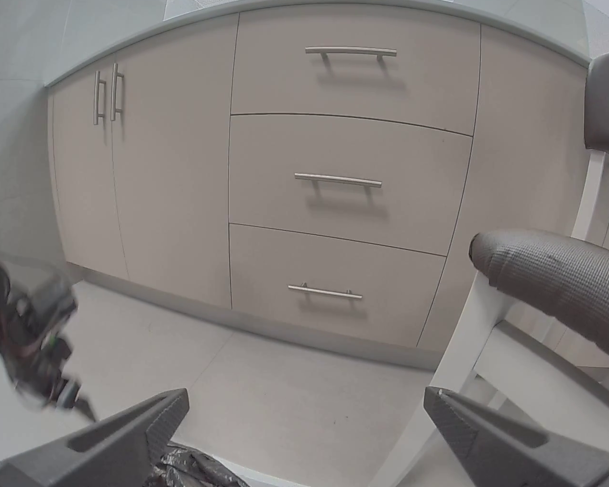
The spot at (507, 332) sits 12 centimetres from the camera.
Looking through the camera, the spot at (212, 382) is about 49 centimetres away.
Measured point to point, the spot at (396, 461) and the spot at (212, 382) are 44 centimetres apart.
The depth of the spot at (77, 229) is 67 centimetres.
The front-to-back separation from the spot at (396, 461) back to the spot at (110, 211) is 40 centimetres.
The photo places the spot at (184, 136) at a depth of 49 centimetres.
